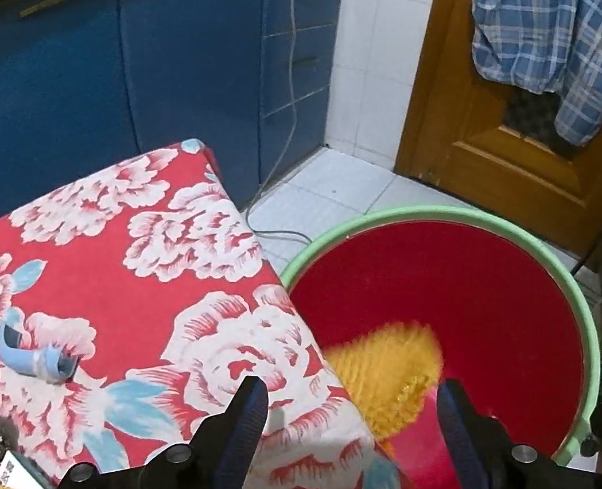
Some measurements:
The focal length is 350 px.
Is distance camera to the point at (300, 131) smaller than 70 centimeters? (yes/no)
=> No.
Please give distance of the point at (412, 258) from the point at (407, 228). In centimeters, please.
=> ~3.4 centimeters.
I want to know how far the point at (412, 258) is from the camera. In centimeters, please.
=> ~31.3 centimeters.
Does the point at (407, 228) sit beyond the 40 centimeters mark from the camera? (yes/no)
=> No.
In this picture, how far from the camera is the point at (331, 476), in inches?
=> ~5.3 inches.
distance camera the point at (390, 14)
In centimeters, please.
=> ~92.2 centimeters.
